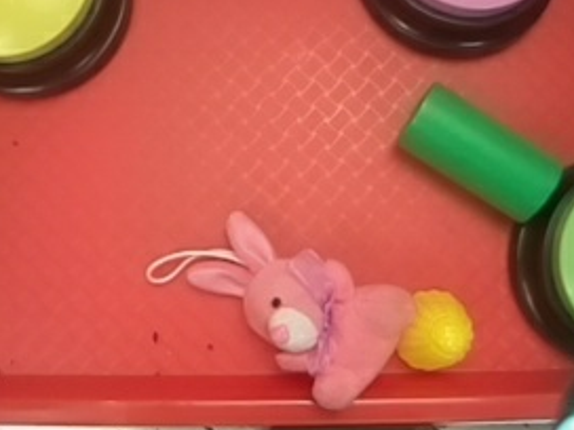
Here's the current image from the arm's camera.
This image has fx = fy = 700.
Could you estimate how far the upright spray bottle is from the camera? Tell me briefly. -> I can't answer that: there isn't an upright spray bottle in the photo.
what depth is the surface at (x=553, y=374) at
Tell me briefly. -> Its depth is about 287 millimeters.
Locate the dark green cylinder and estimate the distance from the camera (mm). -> (x=480, y=152), 265 millimeters
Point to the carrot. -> I can't spot any carrot.
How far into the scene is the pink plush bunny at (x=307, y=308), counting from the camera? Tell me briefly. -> 267 millimeters.
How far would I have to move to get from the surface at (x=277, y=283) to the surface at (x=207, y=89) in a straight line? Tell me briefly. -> Around 92 millimeters, point to point.
